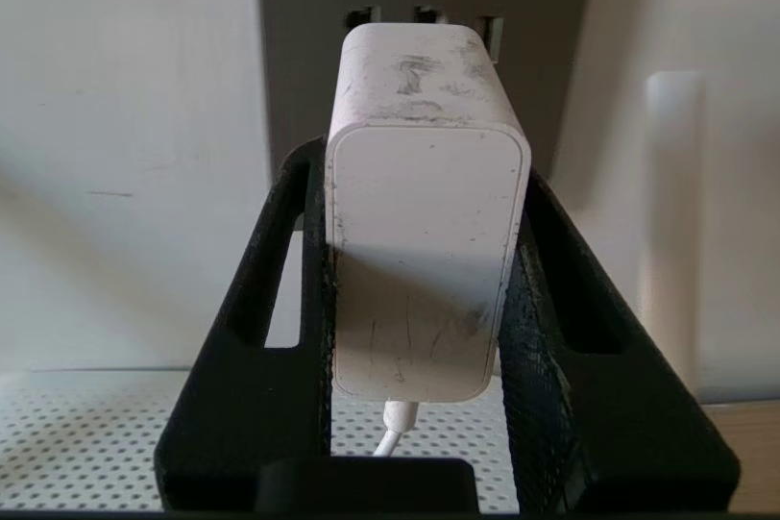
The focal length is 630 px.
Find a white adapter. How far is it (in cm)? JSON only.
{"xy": [426, 169], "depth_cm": 9.1}
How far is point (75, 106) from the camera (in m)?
0.178
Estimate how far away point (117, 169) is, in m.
0.189
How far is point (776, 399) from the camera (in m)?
0.278
